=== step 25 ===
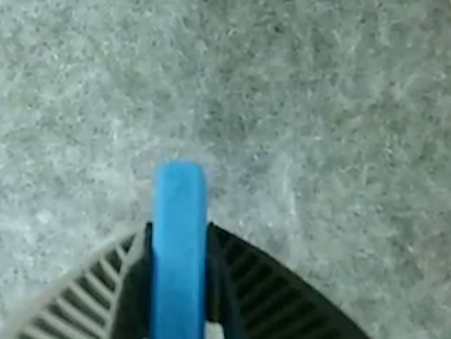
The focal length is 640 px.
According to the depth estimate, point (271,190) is 0.16 meters from the camera.
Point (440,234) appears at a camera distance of 0.16 meters.
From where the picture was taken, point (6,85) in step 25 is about 0.16 meters away.
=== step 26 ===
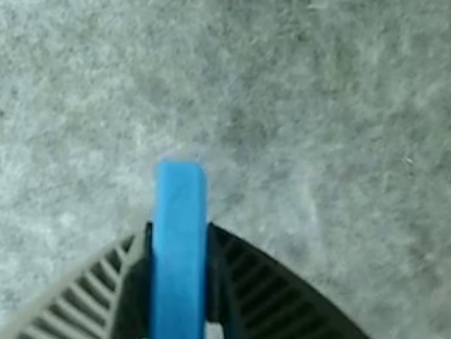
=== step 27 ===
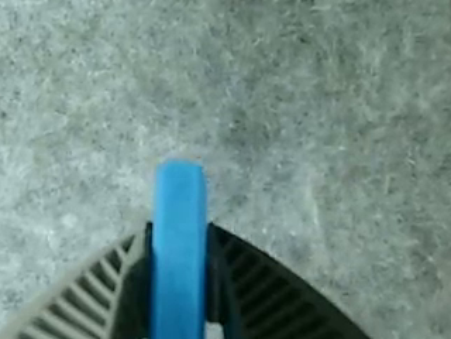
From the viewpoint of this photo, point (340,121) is 0.16 meters away.
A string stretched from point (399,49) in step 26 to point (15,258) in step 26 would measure 0.11 meters.
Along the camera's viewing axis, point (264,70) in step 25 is 0.16 meters out.
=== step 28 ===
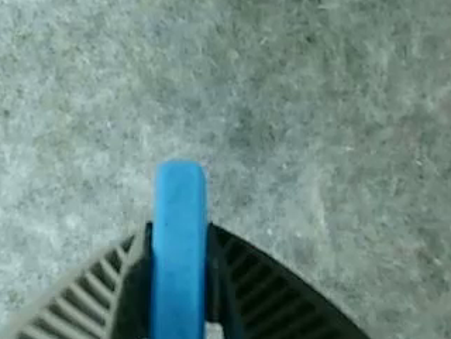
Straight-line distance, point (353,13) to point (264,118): 0.03 meters.
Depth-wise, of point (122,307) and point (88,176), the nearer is point (122,307).
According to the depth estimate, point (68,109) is 0.16 meters from the camera.
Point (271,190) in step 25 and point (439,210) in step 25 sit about 0.04 meters from each other.
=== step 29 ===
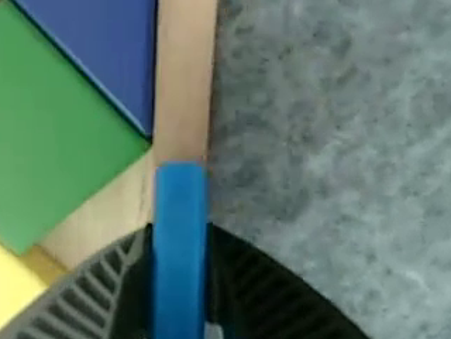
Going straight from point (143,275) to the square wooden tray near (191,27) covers 0.04 meters.
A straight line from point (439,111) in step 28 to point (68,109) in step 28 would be 0.09 meters long.
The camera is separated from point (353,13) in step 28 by 0.15 meters.
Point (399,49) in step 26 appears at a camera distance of 0.16 meters.
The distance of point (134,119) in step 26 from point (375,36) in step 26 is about 0.06 meters.
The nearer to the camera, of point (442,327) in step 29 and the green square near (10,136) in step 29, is the green square near (10,136) in step 29.
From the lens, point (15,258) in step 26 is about 0.17 meters away.
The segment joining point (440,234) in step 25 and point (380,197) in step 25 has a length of 0.02 meters.
